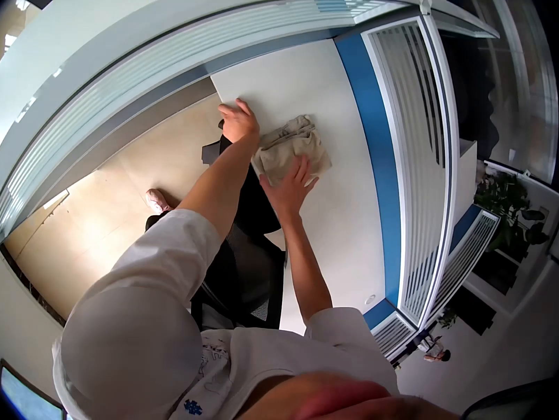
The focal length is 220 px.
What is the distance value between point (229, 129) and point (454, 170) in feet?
1.973

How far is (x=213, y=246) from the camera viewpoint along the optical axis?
9.18 inches

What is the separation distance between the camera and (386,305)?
45.81 inches

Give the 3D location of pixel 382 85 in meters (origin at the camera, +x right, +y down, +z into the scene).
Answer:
(0.297, -0.351, 0.490)

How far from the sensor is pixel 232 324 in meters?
0.567

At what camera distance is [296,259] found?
0.509 m

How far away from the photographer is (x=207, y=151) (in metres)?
0.767

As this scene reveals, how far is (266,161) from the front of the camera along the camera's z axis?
58.0 centimetres

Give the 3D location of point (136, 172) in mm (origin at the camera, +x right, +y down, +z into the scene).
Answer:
(-876, -221, 1090)

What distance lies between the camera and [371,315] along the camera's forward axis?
43.85 inches

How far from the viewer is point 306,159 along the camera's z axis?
0.592m

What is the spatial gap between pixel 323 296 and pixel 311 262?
3.46 inches

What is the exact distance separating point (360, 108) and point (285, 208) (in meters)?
0.433

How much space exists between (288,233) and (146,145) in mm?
1011

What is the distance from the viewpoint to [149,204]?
117.8 cm

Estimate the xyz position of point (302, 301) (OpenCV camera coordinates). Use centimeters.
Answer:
(5.7, 21.8, 48.0)

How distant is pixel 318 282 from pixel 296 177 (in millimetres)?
277
